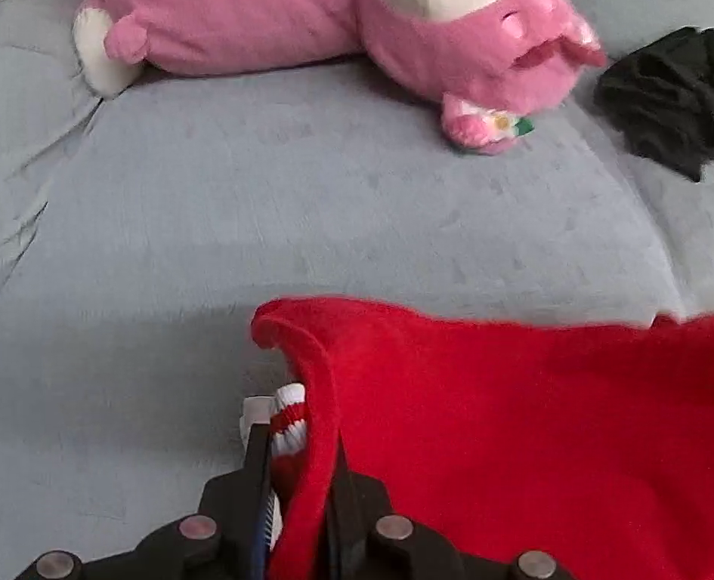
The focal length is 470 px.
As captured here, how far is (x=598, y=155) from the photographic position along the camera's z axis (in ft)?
1.602

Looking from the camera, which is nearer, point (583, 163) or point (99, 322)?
point (99, 322)

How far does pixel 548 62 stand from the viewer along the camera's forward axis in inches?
16.18

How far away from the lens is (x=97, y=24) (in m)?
0.463

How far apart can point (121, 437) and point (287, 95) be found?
1.447ft

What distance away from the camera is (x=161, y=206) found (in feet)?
1.457

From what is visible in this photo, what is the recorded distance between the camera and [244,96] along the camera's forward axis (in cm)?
55.1

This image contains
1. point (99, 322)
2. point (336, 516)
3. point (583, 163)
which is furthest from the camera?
point (583, 163)

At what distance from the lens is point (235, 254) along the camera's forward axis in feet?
1.345

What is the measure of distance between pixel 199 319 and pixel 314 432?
297 mm

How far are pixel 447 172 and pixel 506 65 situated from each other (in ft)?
0.429

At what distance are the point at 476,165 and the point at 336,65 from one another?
0.845 feet

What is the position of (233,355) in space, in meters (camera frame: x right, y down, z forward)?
(-0.095, 0.050, 0.349)

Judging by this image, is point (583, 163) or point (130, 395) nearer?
point (130, 395)

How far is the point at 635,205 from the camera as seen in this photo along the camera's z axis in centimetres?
44.1

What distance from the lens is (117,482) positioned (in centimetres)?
29.0

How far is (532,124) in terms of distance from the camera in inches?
20.41

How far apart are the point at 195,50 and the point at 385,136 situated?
0.261 meters

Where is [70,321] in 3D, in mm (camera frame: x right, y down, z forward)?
(-263, 26, 370)

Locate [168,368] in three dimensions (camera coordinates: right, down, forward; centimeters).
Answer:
(-15.0, 6.2, 34.5)

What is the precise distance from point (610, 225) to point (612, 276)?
0.226 feet

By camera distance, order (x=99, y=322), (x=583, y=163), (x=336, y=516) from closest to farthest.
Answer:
1. (x=336, y=516)
2. (x=99, y=322)
3. (x=583, y=163)
